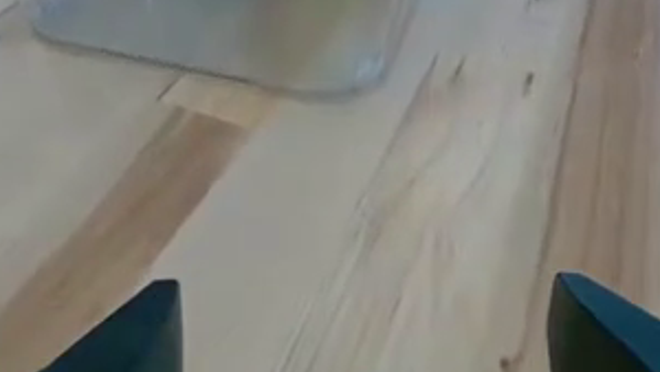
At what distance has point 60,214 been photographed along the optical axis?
207 mm

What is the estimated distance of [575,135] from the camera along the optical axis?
0.25m

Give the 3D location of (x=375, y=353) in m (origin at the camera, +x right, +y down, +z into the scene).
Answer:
(0.011, 0.042, 0.178)

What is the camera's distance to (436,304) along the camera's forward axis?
0.19 m

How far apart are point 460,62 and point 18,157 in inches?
6.63

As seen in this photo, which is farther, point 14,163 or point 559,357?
point 14,163

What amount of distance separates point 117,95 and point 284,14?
0.270ft

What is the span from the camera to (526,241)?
212 mm

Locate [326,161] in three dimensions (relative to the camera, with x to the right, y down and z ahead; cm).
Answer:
(-0.2, -0.8, 23.4)

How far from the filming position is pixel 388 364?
176 millimetres

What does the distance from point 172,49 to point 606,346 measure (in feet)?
0.72

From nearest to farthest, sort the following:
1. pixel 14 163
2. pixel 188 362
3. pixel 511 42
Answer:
1. pixel 188 362
2. pixel 14 163
3. pixel 511 42

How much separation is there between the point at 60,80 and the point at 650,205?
0.21 meters

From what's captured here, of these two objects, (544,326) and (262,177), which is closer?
(544,326)

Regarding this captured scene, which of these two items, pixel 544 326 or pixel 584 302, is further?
pixel 544 326

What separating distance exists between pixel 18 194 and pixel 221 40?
0.340 feet

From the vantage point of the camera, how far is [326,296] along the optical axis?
191mm

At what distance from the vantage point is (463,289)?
19.6cm

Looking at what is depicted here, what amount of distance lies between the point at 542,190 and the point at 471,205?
0.03 meters

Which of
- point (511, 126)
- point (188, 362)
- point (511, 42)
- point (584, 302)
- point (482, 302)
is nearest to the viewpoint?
point (584, 302)

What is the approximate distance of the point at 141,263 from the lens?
19.5 centimetres

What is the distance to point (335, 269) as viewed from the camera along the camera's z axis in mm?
198

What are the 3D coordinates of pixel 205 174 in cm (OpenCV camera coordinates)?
(-4.0, -0.3, 22.5)
